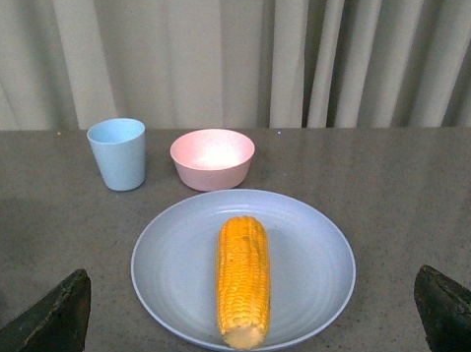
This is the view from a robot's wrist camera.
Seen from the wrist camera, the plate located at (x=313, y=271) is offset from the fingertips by 9 cm right.
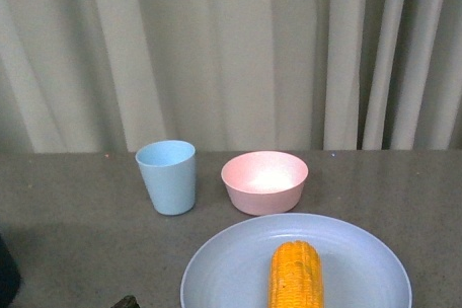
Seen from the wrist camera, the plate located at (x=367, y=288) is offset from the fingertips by 9 cm right.
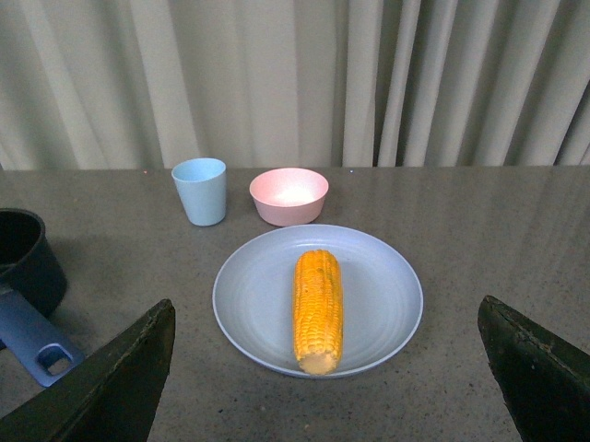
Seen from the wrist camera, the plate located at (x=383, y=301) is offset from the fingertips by 9 cm right.
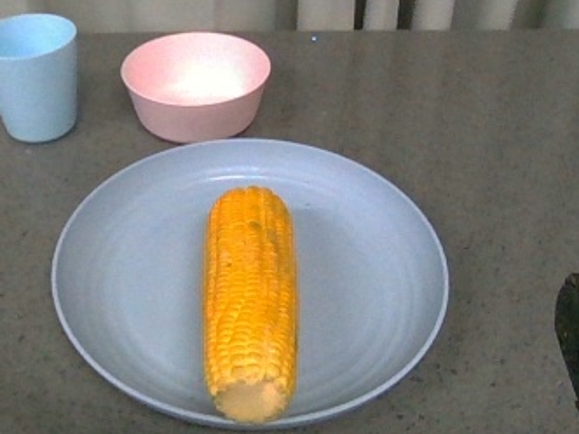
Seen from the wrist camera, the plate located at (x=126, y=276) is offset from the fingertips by 6 cm left.
